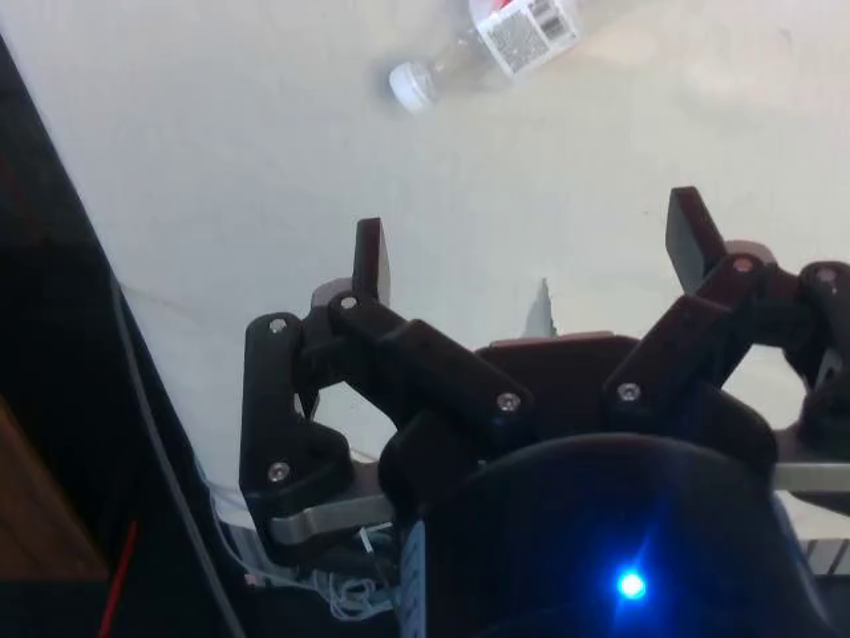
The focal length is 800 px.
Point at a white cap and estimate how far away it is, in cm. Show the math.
Location: (408, 79)
Endpoints: (403, 63), (419, 111)
Apparent size = sqrt((419 - 403)^2 + (111 - 63)^2) = 51 px
Physical size ≈ 3.1 cm
Depth = focal length * physical size / apparent size = 800 * 3.1 / 51 = 48.6 cm
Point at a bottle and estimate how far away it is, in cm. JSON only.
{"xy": [514, 36], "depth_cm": 48.2}
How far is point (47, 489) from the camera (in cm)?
101.5
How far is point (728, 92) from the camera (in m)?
0.572
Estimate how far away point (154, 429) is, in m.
0.771
